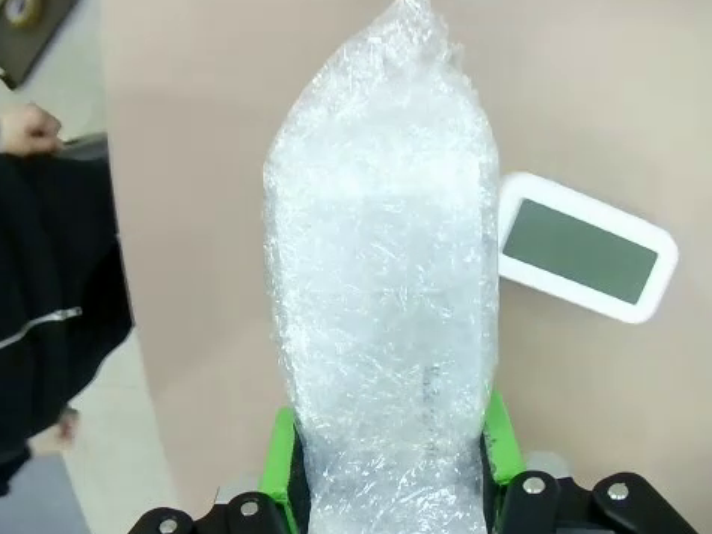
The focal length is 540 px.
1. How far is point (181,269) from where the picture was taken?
0.39 m
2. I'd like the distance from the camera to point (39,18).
1.07 m
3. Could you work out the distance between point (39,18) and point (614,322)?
1.37 m
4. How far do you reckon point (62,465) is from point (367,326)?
1.82 m
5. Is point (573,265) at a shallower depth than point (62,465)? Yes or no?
yes
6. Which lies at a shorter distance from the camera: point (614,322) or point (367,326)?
point (367,326)
